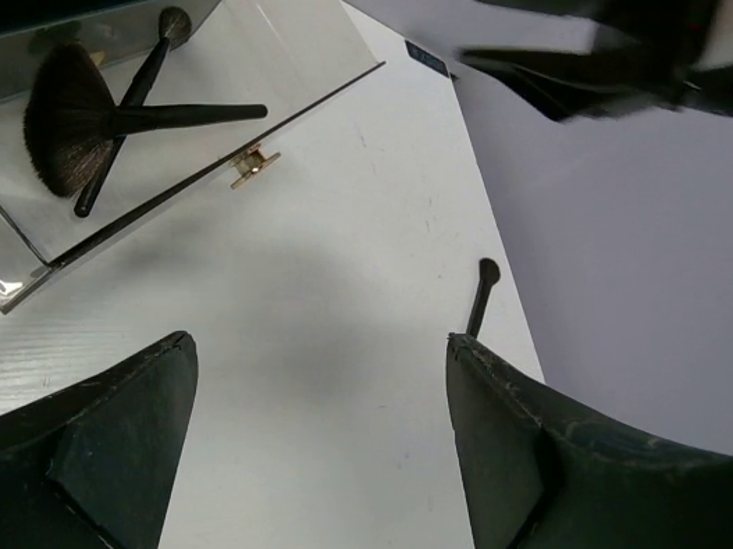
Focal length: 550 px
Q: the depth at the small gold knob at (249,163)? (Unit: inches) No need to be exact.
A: ~13 inches
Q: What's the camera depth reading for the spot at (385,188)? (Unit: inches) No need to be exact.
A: ~26 inches
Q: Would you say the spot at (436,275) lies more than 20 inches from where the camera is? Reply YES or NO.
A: YES
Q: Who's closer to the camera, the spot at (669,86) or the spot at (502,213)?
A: the spot at (669,86)
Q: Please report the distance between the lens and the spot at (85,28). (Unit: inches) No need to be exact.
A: ~14 inches
